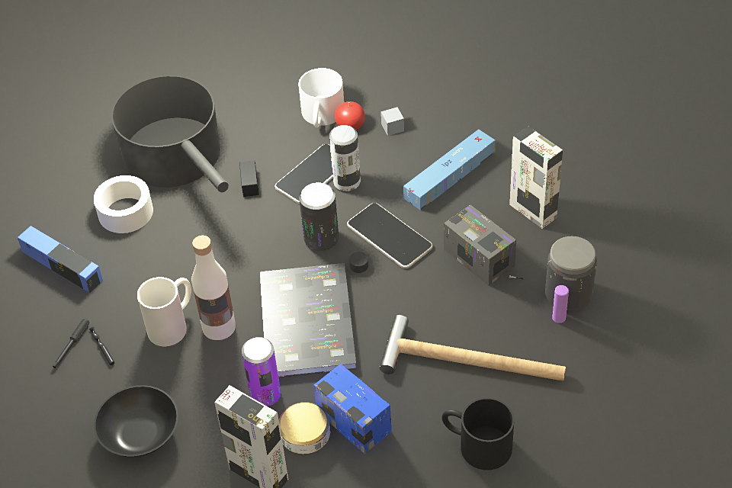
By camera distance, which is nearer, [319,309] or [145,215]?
[319,309]

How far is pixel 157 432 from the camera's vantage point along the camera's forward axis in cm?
231.6

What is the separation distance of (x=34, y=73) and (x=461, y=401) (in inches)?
48.16

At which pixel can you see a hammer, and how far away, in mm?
(458, 355), 2369 mm

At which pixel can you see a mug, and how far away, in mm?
(484, 432), 2288 mm

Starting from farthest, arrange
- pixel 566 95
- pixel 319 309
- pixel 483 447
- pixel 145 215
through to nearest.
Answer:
pixel 566 95
pixel 145 215
pixel 319 309
pixel 483 447

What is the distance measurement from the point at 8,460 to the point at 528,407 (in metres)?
0.873

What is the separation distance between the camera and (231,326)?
2437 millimetres

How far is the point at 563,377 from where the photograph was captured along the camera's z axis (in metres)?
2.338

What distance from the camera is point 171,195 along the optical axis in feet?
8.786

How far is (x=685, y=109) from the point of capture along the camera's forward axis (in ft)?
9.090

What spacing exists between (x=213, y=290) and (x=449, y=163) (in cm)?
57.1

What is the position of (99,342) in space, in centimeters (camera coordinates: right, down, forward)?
(-47.2, 17.5, 244.1)

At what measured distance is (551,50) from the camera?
2.903 m

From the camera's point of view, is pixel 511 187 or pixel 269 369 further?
pixel 511 187

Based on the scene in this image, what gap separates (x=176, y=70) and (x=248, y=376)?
88.4 cm

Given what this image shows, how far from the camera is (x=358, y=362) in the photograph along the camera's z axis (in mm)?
2398

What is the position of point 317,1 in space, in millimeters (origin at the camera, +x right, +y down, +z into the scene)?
(-107, -534, 3042)

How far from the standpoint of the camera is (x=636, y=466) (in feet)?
7.342
